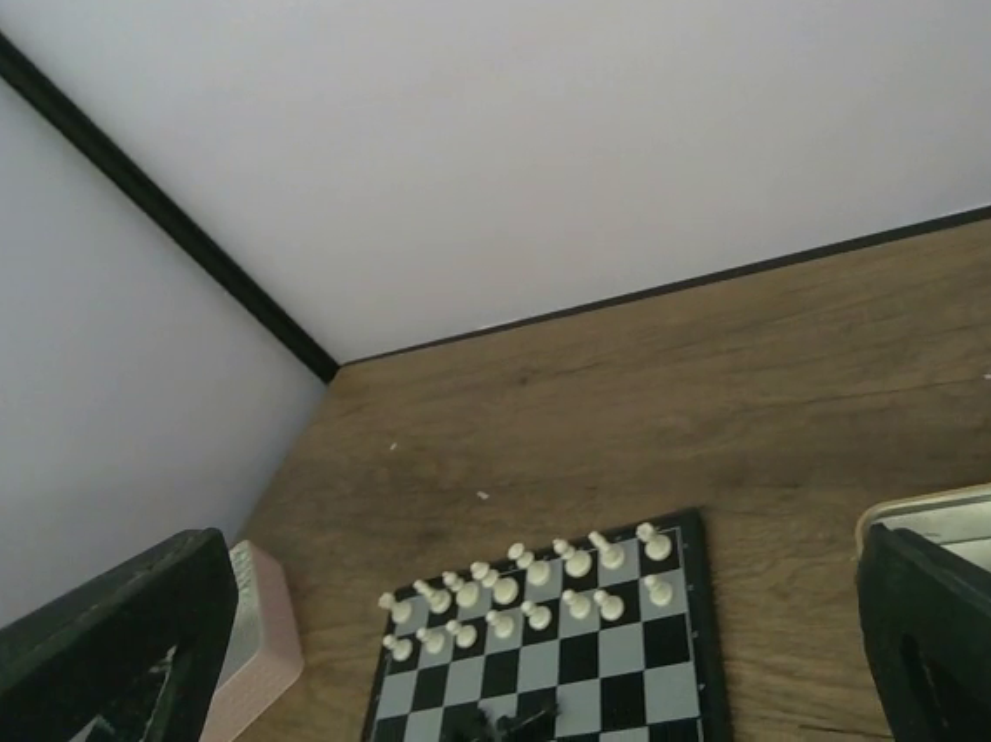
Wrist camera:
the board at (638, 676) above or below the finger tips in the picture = below
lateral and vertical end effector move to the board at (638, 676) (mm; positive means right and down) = (62, 311)
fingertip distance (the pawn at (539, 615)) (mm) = 435
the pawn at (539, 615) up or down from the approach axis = down
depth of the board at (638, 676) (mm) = 426
